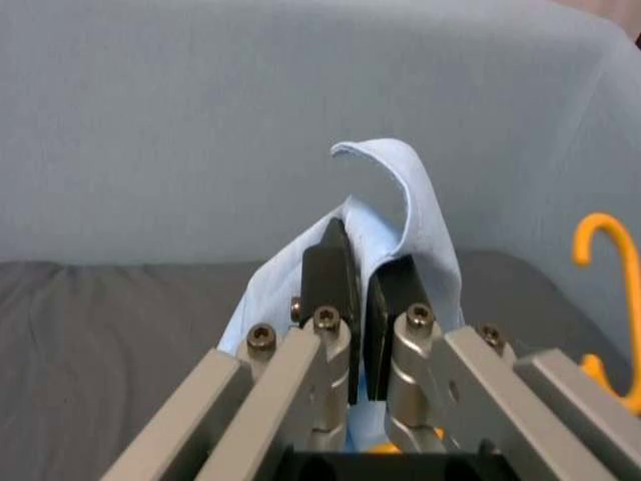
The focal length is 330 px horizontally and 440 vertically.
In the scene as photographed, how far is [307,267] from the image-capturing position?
0.116m

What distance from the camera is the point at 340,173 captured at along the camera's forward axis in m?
0.596

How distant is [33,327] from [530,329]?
78.4 cm

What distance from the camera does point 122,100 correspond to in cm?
48.1

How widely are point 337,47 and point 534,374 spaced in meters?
0.499

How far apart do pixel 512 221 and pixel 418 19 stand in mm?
412

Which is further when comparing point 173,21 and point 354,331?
point 173,21

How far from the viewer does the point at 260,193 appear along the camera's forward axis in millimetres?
585

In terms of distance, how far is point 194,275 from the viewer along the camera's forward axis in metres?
0.582

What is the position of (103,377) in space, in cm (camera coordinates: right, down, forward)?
(-27.9, 13.1, 41.8)

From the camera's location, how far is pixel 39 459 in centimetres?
35.1

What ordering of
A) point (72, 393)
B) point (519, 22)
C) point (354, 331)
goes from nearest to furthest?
point (354, 331)
point (72, 393)
point (519, 22)

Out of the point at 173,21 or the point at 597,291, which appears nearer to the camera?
the point at 173,21

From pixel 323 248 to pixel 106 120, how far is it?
0.506 meters

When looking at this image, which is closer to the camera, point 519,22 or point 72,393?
point 72,393

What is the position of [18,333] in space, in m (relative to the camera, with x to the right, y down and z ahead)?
(-0.415, 0.094, 0.445)

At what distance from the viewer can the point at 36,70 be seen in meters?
0.443

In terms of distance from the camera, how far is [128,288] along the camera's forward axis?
0.531m

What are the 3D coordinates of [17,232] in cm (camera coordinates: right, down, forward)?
(-50.1, -1.2, 53.5)

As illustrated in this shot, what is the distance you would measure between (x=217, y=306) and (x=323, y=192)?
0.239 meters

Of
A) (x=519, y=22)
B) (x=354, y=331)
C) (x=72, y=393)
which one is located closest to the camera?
(x=354, y=331)

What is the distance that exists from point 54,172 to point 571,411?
2.138ft

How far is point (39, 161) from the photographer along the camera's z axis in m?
0.496
